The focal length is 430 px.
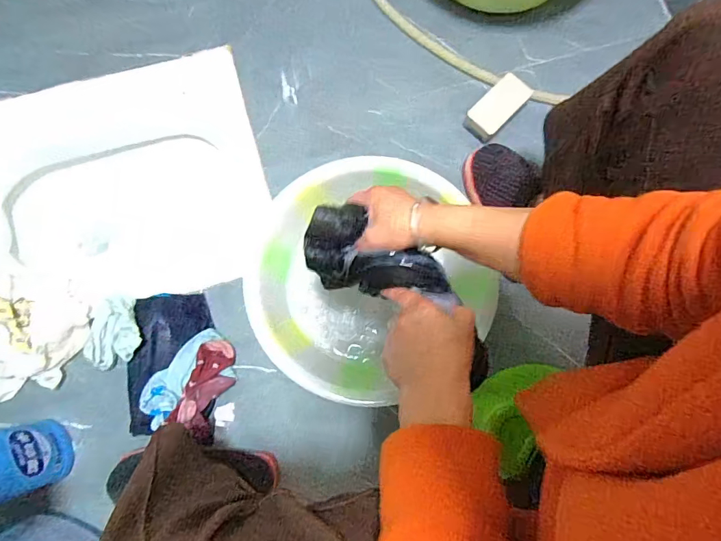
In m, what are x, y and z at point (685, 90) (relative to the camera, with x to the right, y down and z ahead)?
(0.259, -0.143, 0.340)

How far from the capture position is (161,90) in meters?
0.802

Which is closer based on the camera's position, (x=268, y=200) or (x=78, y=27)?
(x=268, y=200)

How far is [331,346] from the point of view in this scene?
2.235ft

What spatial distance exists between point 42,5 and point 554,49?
98.8cm

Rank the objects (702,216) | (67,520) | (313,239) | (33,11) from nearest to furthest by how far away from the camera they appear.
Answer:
1. (702,216)
2. (313,239)
3. (67,520)
4. (33,11)

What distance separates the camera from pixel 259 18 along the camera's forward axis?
847mm

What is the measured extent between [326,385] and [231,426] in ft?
0.597

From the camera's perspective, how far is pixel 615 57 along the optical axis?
82.8 cm

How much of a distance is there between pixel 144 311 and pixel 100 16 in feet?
1.969

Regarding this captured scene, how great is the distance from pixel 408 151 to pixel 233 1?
464 millimetres

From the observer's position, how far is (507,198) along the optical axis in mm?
704

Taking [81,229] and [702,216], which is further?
[81,229]

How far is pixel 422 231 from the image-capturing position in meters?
0.433

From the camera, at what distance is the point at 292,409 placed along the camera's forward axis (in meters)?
0.693

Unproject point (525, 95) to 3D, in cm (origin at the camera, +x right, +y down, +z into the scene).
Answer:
(29.4, -31.2, 76.3)

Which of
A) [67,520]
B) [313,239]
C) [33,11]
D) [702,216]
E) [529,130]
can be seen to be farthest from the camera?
[33,11]

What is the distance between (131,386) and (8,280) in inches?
10.47

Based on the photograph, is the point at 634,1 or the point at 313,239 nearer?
the point at 313,239

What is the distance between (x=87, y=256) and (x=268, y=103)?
501 millimetres

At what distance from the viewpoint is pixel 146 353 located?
2.225 feet

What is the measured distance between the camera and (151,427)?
2.084 feet

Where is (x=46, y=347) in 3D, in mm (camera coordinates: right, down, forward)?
(-479, 117, 656)
